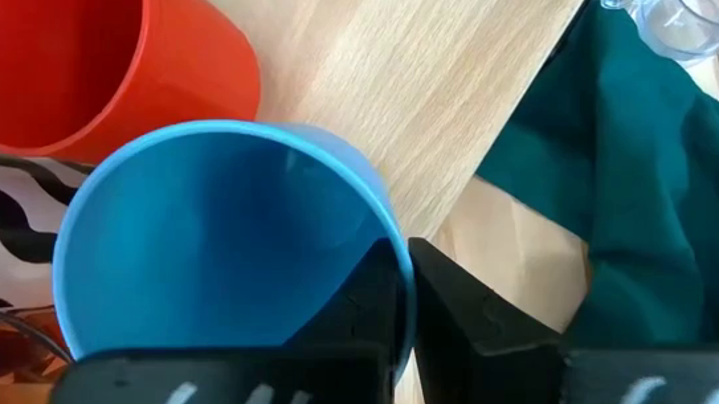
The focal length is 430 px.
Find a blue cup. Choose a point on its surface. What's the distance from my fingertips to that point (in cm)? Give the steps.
Where the fingertips would meet: at (406, 256), depth ≈ 10.9 cm
Blue cup: at (225, 221), depth ≈ 14.3 cm
Forward = object depth − fingertip depth = 14.3 − 10.9 = 3.4 cm
Right of the fingertips ≈ -5.7 cm
Down from the fingertips ≈ -0.6 cm
Distance = √(forward² + right² + down²) = √(3.4² + (-5.7)² + (-0.6)²) = 6.7 cm
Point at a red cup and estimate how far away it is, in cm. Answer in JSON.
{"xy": [93, 56], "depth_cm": 18.2}
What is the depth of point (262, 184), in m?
0.152
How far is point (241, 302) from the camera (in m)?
0.135
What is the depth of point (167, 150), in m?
0.099
